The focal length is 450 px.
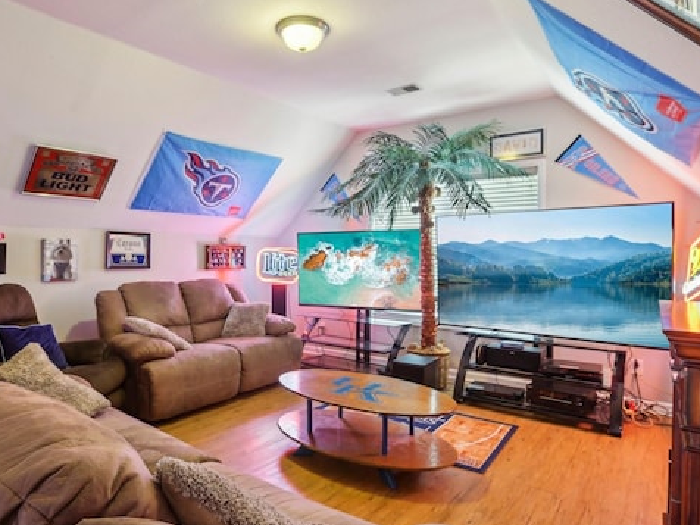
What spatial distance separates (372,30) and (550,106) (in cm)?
219

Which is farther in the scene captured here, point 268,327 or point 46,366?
point 268,327

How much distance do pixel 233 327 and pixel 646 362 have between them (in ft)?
11.9

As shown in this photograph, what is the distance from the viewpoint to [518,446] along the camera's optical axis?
10.3 feet

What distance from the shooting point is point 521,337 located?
163 inches

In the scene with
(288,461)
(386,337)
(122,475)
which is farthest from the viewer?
(386,337)

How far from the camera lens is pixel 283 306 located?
539 centimetres

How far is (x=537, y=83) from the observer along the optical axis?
153 inches

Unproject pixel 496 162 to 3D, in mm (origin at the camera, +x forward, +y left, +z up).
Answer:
(4040, -1262, 877)

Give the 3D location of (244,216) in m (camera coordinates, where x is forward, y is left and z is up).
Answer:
(5.18, 1.25, 0.54)

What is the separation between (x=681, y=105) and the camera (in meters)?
1.99

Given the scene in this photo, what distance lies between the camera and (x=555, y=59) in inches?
112

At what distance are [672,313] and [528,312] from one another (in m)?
2.09

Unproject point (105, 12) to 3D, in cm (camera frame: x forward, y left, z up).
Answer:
(246, 141, 144)

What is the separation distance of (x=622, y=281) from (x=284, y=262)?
11.1 feet

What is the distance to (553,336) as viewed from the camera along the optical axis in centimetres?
372

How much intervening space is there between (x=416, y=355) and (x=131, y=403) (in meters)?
2.46

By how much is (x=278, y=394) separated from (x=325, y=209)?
2.24 meters

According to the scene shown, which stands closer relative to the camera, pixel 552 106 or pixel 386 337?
pixel 552 106

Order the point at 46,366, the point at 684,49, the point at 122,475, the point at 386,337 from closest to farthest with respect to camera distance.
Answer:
1. the point at 122,475
2. the point at 684,49
3. the point at 46,366
4. the point at 386,337

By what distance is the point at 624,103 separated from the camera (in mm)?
2529

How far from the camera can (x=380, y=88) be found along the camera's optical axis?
3.89 m
